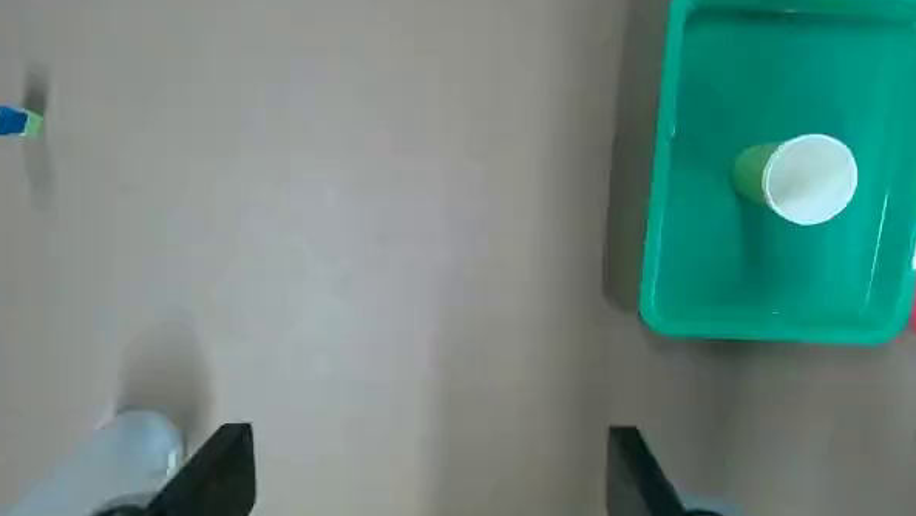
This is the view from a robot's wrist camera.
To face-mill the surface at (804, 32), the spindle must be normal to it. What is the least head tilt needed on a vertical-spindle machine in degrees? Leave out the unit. 2
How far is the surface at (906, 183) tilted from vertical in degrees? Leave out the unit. 19
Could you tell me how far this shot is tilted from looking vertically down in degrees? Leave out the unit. 12
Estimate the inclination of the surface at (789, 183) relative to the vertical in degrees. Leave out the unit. 80
